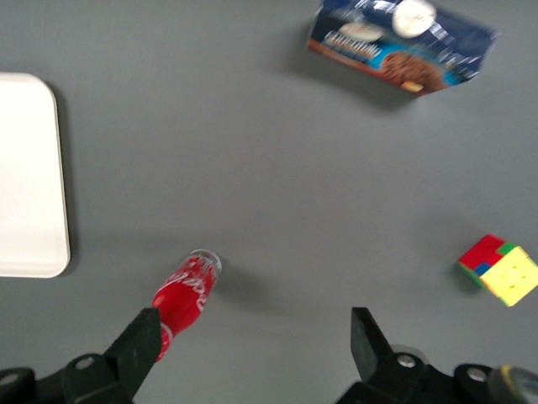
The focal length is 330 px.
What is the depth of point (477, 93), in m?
0.399
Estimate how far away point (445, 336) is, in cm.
46.1
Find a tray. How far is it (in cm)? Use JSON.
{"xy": [29, 177], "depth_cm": 42.5}
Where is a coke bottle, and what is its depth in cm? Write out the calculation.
Location: (186, 296)
Opposite edges: (161, 286), (198, 318)
Size in pixels = √((198 − 161)² + (318 − 286)²) = 49 px
True size ≈ 5.2 cm
Distance = focal length × true size / size in pixels = 330 × 5.2 / 49 = 35.0 cm
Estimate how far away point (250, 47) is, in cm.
39.2
